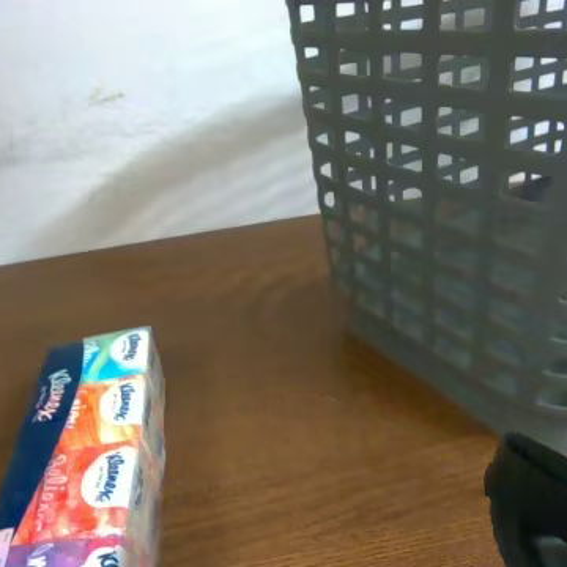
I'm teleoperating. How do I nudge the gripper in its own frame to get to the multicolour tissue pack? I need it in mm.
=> Left 73 millimetres, down 121 millimetres and forward 91 millimetres.
